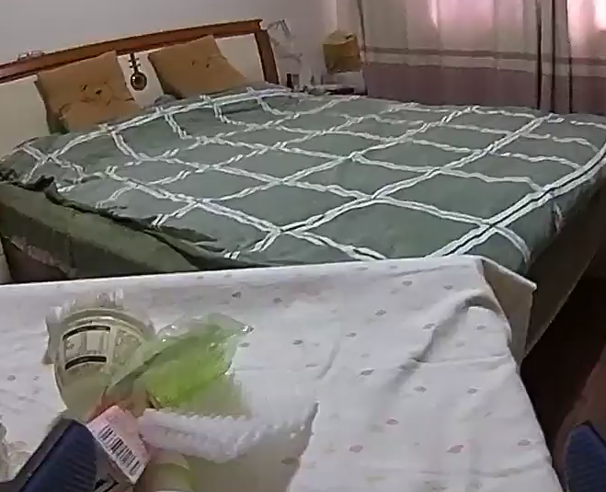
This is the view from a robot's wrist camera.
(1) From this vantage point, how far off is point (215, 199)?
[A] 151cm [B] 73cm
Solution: A
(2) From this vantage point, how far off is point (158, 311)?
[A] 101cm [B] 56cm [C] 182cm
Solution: B
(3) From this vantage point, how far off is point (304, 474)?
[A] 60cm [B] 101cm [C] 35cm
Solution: C
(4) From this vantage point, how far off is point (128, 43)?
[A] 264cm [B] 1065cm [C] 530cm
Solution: A
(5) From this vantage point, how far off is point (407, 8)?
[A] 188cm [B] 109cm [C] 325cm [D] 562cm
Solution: C
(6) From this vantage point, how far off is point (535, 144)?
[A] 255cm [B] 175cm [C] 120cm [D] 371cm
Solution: B
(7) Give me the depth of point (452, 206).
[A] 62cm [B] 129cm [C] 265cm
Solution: B
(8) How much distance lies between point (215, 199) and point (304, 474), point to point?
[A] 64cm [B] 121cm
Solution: B
